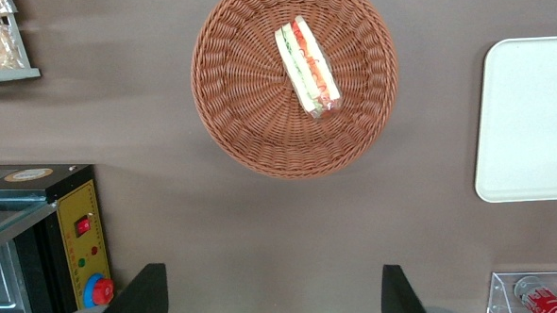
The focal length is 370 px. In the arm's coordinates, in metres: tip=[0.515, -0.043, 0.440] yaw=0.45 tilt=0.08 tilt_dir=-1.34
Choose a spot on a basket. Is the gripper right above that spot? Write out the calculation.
Basket: pixel (250, 110)
Where the gripper would land: (300, 120)
Offset right in the picture ≈ -0.077 m
Offset up in the picture ≈ 0.016 m
Picture right, in the arm's axes = (cos(yaw), sin(yaw)) = (cos(0.45), sin(0.45)) = (0.900, 0.435)
Picture up, in the arm's axes = (-sin(yaw), cos(yaw)) = (-0.435, 0.900)
Move = offset right × picture right + offset up × picture up = -0.077 × (0.900, 0.435) + 0.016 × (-0.435, 0.900) = (-0.076, -0.019) m
New position = tip + move = (0.515, -0.043) + (-0.076, -0.019) = (0.439, -0.062) m
Length of the move = √((-0.076)² + (-0.019)²) = 0.078 m
Lined up (within 0.02 m)? 0.078 ≥ 0.02, so no
